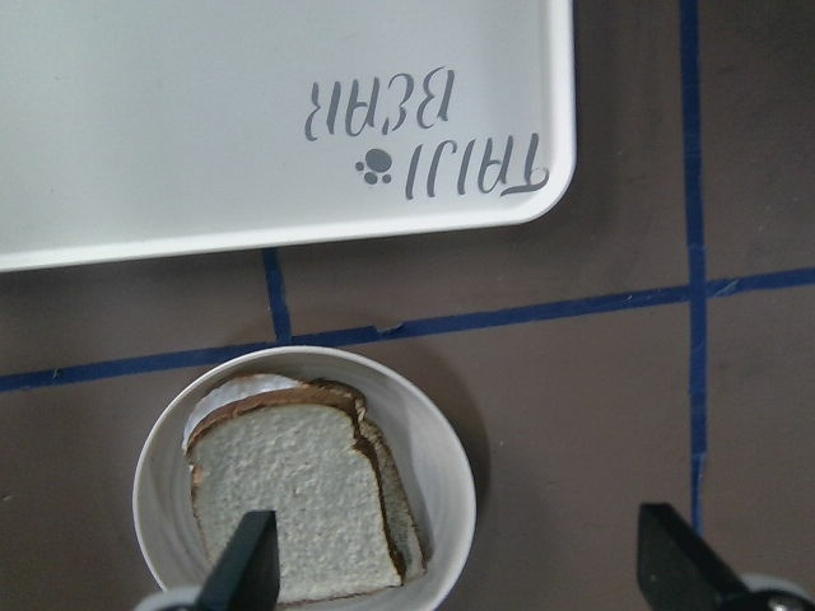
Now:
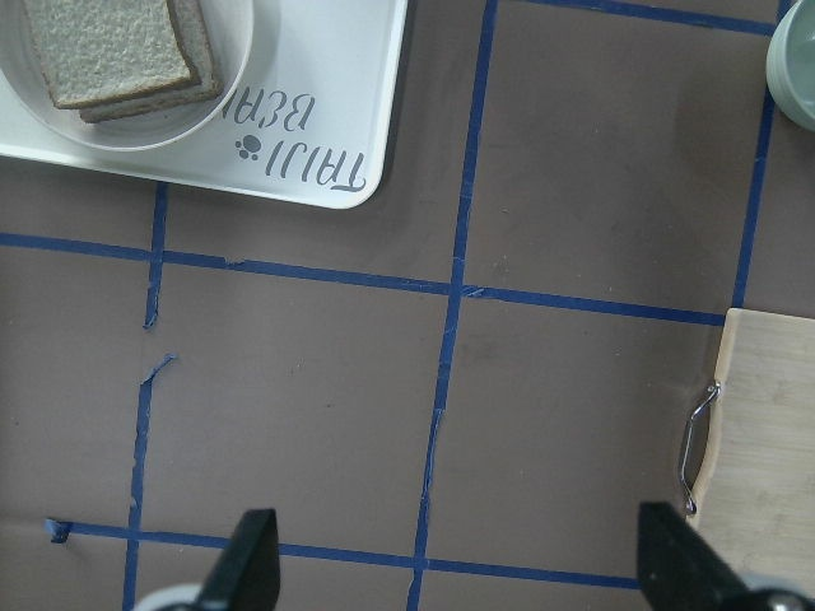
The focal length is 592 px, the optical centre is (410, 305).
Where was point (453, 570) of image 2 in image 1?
out of view
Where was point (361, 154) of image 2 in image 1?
[534, 135]
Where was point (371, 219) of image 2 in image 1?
[563, 223]
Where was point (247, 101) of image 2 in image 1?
[359, 100]
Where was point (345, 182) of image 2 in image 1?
[520, 181]
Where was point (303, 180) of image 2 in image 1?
[460, 193]
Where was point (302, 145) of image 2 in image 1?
[449, 144]
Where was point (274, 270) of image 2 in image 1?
[445, 325]
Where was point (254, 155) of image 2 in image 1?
[385, 176]
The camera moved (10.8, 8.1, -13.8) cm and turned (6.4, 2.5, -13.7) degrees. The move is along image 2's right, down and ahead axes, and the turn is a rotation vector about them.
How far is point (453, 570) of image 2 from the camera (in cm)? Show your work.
Match in image 1: out of view, so can't triangulate
Depth ≈ 50.9 cm
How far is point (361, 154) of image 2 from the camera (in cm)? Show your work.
Match in image 1: (534, 135)
Lens distortion: small
Corrected for the turn = (534, 135) rotated by (-6.4, -2.5, 13.7) degrees = (533, 235)
Shift in x = 533 − 361 = 172 px
Pixels from centre = 533 − 410 = 123 px
Depth = (focal length × move right − pixels from centre × move ahead) / shift = (592 × 10.8 − 123 × (-13.8)) / 172 = (6393.6 − (-1697.4)) / 172 = 8091 / 172 = 47.0 cm
